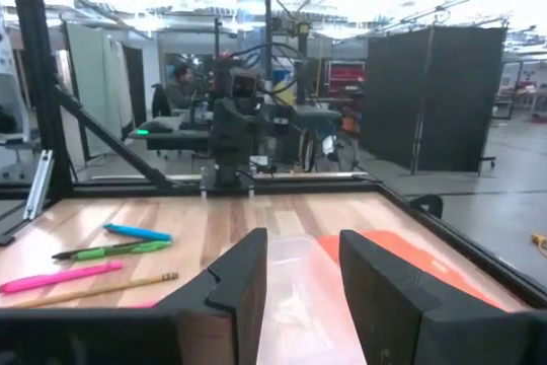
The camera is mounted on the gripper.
- L/R offset to the pink highlighter at (42,280): left by 30.4 centimetres
